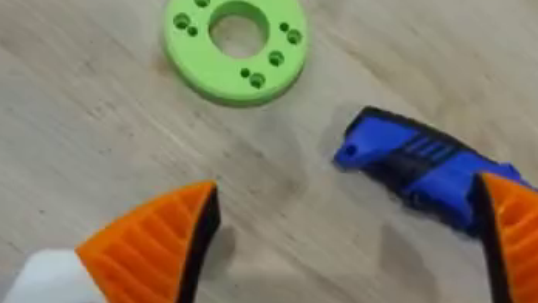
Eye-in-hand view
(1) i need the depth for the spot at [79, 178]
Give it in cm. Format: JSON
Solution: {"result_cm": 34.4}
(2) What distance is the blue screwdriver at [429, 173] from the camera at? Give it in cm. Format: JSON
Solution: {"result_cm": 33.2}
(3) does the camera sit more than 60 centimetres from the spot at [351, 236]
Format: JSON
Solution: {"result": false}
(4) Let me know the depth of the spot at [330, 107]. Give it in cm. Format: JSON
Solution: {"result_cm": 37.7}
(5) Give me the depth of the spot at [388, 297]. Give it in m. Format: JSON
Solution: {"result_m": 0.357}
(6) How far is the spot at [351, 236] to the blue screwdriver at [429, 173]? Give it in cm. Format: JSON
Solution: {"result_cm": 6.7}
